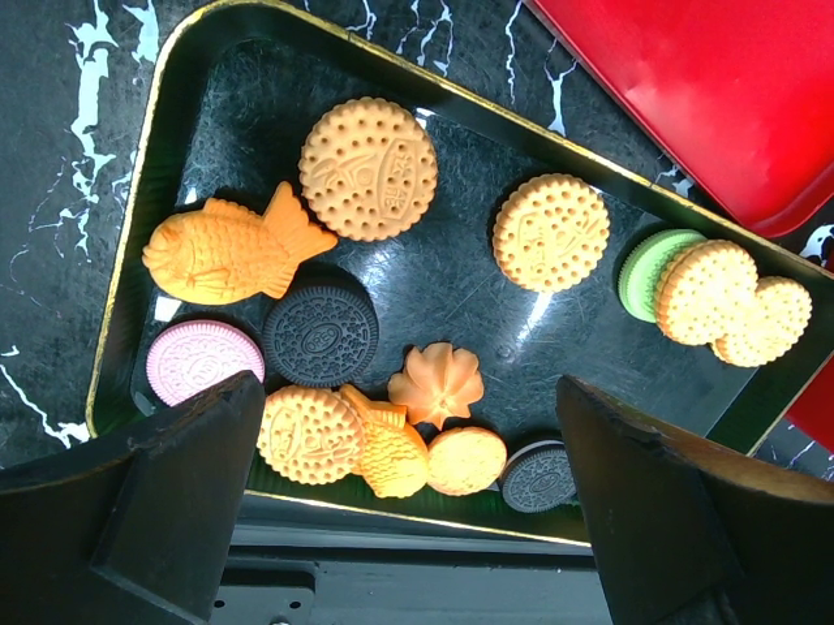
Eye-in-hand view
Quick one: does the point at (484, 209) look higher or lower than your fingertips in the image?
Higher
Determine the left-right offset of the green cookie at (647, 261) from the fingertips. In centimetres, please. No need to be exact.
Right: 10 cm
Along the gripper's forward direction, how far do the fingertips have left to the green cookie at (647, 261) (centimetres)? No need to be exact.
Roughly 8 cm
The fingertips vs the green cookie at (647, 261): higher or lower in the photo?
Lower
